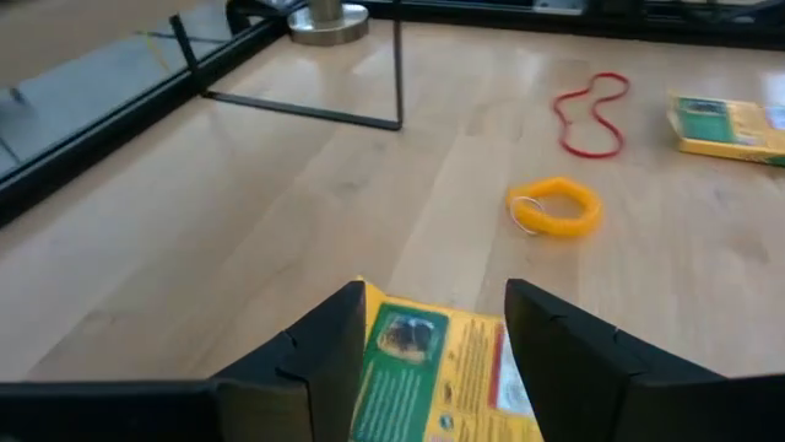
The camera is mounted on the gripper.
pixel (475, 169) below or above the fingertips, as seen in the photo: Above.
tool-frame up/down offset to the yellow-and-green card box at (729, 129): Up: 2.5 cm.
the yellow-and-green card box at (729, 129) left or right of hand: Right.
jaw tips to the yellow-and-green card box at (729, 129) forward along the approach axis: 18.5 cm.
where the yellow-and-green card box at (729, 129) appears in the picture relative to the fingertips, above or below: Above.
